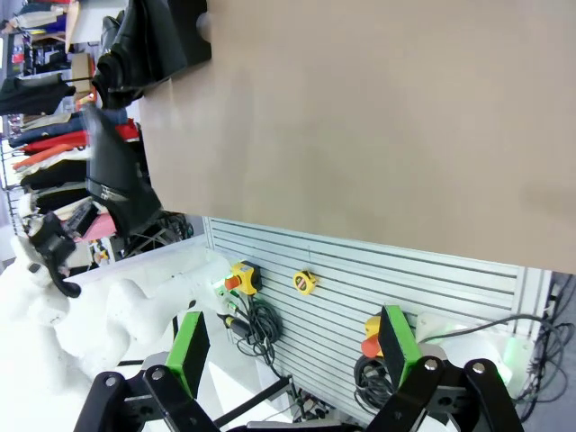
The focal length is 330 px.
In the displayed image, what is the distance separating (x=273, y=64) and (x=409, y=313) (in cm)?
54.0

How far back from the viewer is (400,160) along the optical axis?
15.84 inches

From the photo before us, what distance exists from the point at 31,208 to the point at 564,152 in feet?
2.53

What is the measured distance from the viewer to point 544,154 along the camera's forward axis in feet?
0.87

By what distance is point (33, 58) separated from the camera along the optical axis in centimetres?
420.4

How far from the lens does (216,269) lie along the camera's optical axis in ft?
3.43

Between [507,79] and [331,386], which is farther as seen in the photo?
[331,386]

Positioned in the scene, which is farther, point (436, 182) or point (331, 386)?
point (331, 386)

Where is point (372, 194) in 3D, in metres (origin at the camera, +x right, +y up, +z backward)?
(0.120, 0.040, -0.451)

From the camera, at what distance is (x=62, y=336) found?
153.7cm

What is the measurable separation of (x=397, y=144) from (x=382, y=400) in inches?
23.88

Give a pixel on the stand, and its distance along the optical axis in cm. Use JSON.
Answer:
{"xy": [175, 31], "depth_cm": 57.4}

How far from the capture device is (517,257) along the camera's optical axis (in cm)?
31.6

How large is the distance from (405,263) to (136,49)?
2.483 feet

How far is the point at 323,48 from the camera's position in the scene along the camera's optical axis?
0.43m

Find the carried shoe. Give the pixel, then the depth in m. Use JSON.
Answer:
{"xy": [119, 175], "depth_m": 0.500}

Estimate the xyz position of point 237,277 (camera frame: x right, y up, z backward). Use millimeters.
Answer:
(-149, -161, -940)

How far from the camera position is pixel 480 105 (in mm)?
304

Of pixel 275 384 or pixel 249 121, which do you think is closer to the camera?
pixel 249 121
